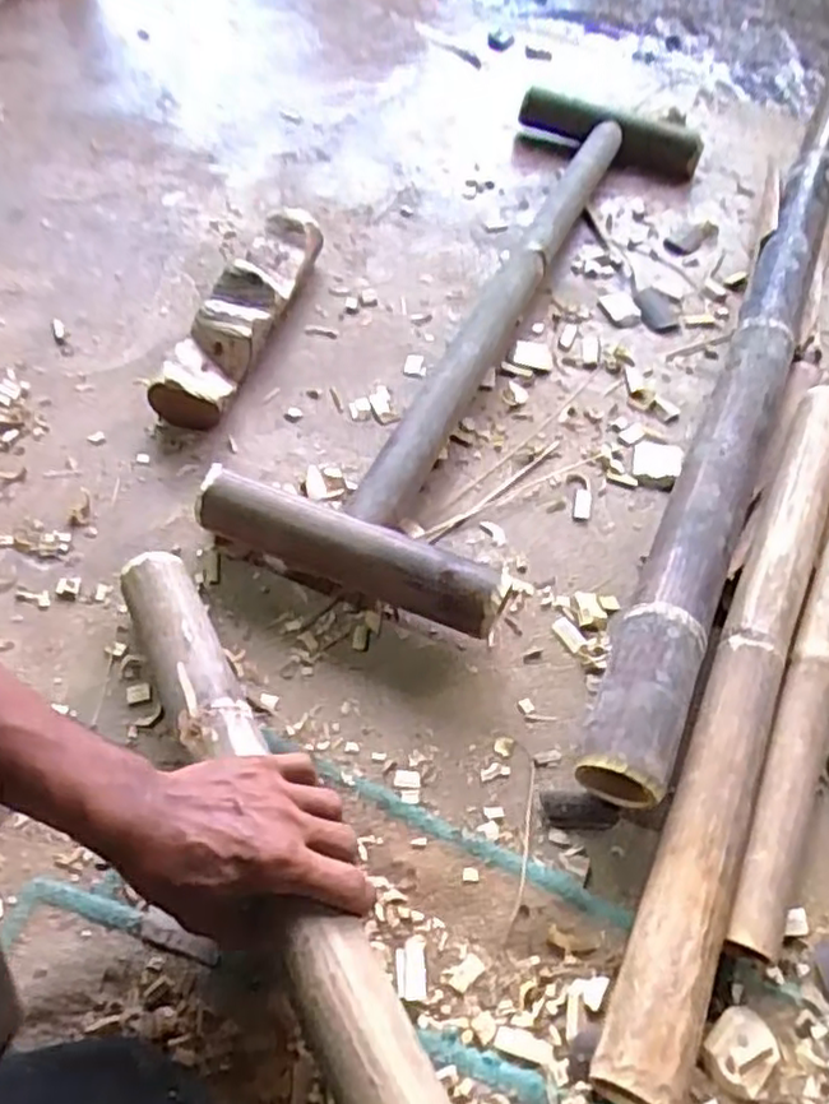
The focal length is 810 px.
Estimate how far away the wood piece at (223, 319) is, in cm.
84.7
